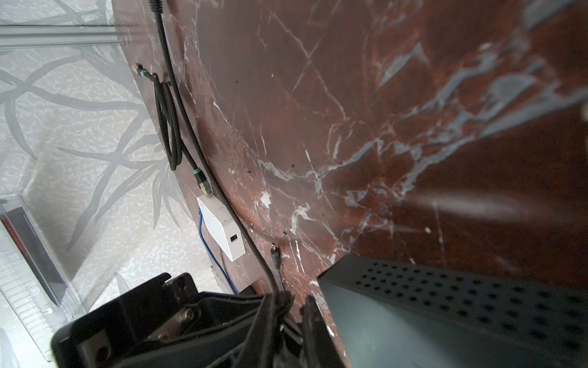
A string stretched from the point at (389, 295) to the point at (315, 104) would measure 8.6 cm.
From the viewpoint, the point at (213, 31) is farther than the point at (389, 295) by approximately 7.3 cm.
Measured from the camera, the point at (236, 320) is 10.6 cm away.
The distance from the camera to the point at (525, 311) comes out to 5.7 cm.
